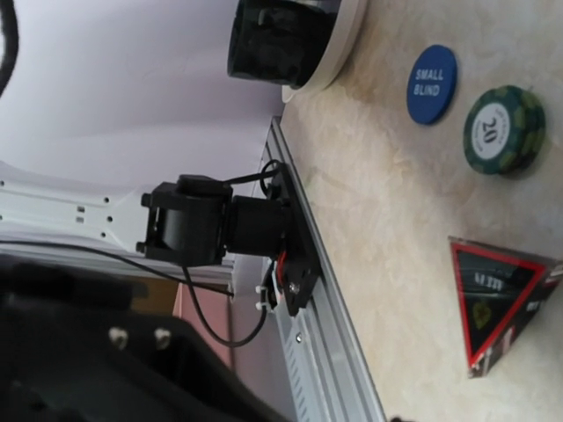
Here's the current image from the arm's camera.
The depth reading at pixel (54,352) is 102mm.
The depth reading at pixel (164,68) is 581mm.
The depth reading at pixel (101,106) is 602mm.
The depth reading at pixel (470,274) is 194mm.
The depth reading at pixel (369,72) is 346mm.
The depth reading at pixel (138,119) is 620mm.
